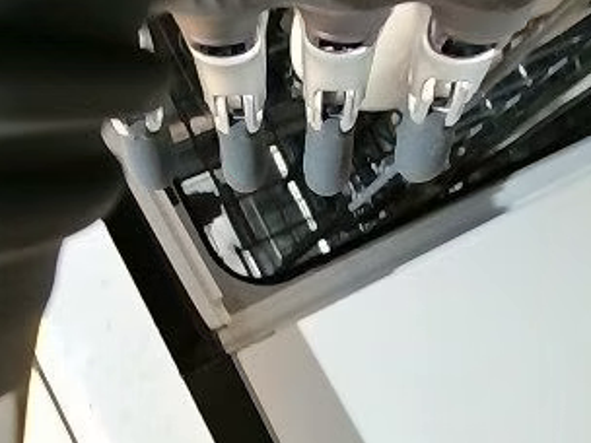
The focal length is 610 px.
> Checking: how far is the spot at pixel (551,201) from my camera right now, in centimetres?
33.3 cm
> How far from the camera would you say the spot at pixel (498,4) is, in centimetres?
9.1 cm
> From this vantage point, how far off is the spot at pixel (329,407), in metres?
0.260 m
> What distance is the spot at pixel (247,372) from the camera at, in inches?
10.0 in
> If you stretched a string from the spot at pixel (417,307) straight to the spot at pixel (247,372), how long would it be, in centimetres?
8.7 cm
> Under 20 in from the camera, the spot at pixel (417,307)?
Yep
